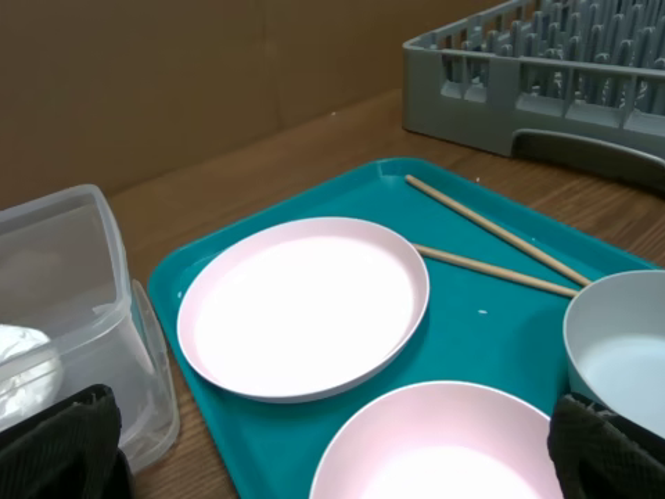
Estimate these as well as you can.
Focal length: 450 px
Query: the move, not forward, that aims the claw at the white bowl at pixel (448, 438)?
Result: 57 mm to the right, 113 mm down.
Query: In the approach direction, what's the distance between the fingertips and the white bowl at pixel (448, 438)?
Result: About 92 mm.
Query: Would you say the large white plate at pixel (305, 302) is left or right of the gripper?
Result: Left.
Query: So how far away from us is the large white plate at pixel (305, 302) in this picture?
Result: About 348 mm.
